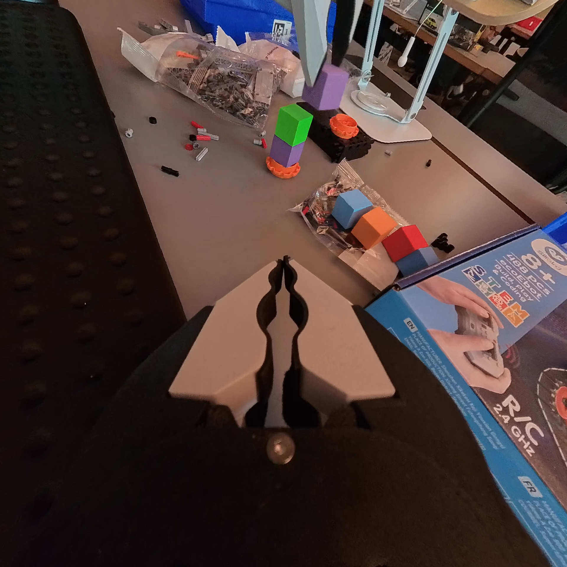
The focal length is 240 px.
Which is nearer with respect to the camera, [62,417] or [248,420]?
[62,417]

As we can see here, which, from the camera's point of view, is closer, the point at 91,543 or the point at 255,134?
the point at 91,543

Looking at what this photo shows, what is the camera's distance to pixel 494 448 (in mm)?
123

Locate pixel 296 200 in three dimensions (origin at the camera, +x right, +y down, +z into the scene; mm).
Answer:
(14, -92, 264)

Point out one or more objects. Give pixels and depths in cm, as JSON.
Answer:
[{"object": "green cube", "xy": [293, 124], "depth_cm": 23.0}, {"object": "black dotted mat", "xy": [61, 214], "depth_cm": 16.0}, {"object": "purple cube", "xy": [325, 87], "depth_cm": 19.1}, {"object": "white stand", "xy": [395, 128], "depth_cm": 42.2}, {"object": "printed blue box", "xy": [478, 337], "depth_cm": 14.5}, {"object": "bigger parts bag", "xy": [221, 79], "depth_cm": 32.2}]

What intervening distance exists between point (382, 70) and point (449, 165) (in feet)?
1.302

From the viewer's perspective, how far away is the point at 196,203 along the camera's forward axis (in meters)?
0.225

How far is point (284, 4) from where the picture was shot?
163mm

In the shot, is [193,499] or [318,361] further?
[318,361]

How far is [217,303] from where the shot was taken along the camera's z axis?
0.316ft

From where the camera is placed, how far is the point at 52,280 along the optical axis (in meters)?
0.137

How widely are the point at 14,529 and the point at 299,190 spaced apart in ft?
0.975

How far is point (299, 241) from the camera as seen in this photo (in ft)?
0.762

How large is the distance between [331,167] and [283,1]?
0.556 feet

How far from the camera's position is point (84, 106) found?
22.3cm

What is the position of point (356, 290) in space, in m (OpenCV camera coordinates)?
(0.067, 0.006, 0.218)

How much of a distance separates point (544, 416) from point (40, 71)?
1.583 feet

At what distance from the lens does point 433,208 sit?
321mm
